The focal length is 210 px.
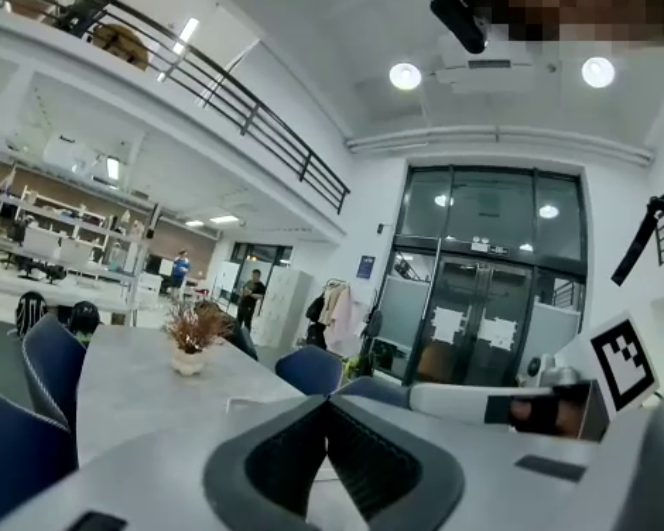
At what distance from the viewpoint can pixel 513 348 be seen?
8.682 ft

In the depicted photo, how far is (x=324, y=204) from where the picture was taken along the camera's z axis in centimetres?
403.4

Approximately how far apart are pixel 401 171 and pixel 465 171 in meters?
1.341

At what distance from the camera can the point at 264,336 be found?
4.352 meters

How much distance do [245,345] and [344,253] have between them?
296.3 centimetres

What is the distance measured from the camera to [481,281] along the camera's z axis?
128.36 inches

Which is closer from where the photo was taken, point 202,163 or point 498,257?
point 202,163

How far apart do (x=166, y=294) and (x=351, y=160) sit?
20.775ft

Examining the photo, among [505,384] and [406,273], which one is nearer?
[505,384]

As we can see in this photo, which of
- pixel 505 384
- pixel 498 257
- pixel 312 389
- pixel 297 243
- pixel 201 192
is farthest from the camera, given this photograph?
pixel 297 243

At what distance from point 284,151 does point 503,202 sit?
4.041 meters

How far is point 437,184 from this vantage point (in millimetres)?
4262

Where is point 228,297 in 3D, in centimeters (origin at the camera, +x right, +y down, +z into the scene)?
(-308.6, 89.3, 591.6)

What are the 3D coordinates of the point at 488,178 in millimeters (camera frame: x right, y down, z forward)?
(3101, -1822, 3706)

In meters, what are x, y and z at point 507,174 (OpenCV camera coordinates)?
(3.461, -1.911, 3.505)

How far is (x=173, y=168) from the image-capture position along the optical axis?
3045 millimetres

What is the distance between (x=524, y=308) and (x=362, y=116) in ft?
17.527

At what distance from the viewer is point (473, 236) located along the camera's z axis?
3.565 meters

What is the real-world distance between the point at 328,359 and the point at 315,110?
4.684 meters

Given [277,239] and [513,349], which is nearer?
[513,349]

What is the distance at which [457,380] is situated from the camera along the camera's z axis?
2.933 meters

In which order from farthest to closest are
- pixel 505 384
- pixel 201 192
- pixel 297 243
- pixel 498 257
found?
1. pixel 297 243
2. pixel 201 192
3. pixel 498 257
4. pixel 505 384

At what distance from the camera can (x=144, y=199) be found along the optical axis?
1.904m
